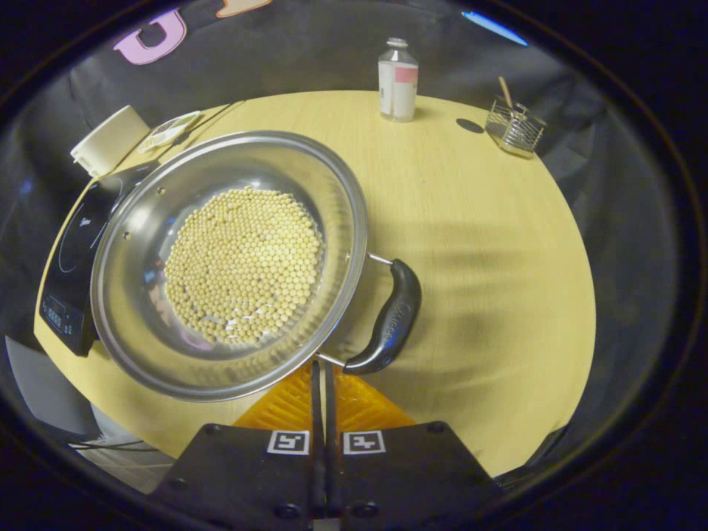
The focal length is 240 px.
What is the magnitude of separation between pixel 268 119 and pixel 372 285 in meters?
0.416

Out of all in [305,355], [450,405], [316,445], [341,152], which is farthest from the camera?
[341,152]

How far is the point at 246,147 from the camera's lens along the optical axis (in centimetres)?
20.4

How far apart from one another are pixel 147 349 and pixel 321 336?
6.99 inches

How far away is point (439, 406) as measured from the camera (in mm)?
166

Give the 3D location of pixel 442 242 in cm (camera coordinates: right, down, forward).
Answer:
(9.4, -2.8, 23.5)

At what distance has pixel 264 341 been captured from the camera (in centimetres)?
18.3

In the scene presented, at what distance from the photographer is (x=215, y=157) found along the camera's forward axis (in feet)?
0.680

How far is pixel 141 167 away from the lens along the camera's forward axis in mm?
230

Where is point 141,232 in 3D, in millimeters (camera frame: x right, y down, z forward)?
(-251, -48, 194)

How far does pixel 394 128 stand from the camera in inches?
12.97

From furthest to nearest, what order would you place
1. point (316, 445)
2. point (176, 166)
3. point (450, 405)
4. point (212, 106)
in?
1. point (212, 106)
2. point (176, 166)
3. point (450, 405)
4. point (316, 445)

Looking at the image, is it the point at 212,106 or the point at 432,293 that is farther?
the point at 212,106

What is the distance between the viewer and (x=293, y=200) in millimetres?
237

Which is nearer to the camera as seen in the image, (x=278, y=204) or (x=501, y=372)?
(x=501, y=372)

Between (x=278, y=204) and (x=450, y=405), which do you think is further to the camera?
(x=278, y=204)

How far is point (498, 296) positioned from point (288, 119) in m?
0.455

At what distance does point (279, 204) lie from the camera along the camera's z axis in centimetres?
23.7

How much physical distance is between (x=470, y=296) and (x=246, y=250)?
23.0cm

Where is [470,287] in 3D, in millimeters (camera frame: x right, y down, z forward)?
(116, 24, 214)

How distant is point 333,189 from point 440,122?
343 mm

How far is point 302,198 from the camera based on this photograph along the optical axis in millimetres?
230

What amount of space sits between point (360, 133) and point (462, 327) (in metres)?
0.338
